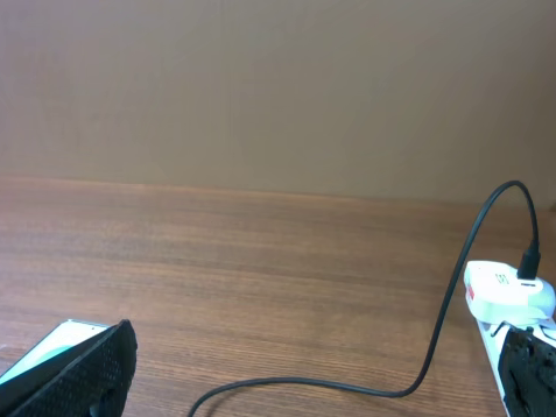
Q1. Does the end effector need a leftward or rightward shift to align with the phone?
A1. left

Q2. If the hand keeps moving straight where it points, how far until the fingertips are level with the phone, in centimetres? Just the number.
A2. 18.7

